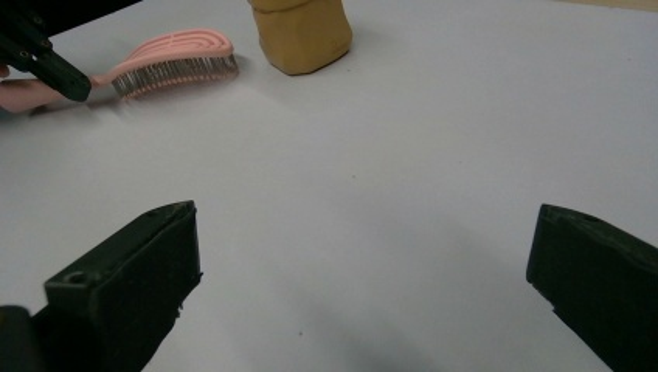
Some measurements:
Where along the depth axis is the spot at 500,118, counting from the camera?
8.7in
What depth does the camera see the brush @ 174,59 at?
12.1in
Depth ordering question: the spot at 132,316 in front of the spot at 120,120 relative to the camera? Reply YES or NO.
YES
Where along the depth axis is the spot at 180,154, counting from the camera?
10.1in
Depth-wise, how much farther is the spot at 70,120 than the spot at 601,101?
4.4in
